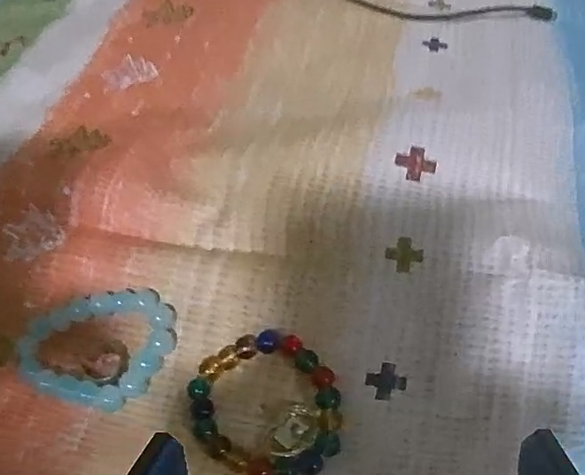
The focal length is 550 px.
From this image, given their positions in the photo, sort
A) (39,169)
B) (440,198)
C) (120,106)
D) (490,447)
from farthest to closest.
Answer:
(120,106) → (39,169) → (440,198) → (490,447)

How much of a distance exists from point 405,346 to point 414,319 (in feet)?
0.042

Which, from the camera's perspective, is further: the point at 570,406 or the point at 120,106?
the point at 120,106

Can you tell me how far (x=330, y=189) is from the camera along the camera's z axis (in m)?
0.258

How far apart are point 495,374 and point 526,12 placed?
274mm

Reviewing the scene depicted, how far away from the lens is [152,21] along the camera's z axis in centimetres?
36.9

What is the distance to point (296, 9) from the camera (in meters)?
0.357

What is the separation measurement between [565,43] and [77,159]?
31.4cm

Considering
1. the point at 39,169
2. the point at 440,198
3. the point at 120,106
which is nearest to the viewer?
the point at 440,198

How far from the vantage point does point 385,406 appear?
0.652ft

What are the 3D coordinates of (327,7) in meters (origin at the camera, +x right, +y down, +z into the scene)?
(0.020, -0.161, 0.356)

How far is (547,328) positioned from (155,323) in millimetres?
166

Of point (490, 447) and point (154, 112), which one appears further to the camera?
point (154, 112)

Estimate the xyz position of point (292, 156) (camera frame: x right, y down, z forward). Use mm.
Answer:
(0, -41, 274)

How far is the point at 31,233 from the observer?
0.875ft

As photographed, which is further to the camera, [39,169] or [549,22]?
[549,22]

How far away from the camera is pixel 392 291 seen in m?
0.225

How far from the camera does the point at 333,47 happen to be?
329 mm

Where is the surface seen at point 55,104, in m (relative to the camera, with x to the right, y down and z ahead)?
(-0.156, -0.090, 0.327)

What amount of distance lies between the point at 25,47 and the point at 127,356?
29.3 cm

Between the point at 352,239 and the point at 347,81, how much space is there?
11.3 centimetres

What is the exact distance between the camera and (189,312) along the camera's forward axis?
0.233 metres

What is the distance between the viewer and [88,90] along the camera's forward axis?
1.083 ft
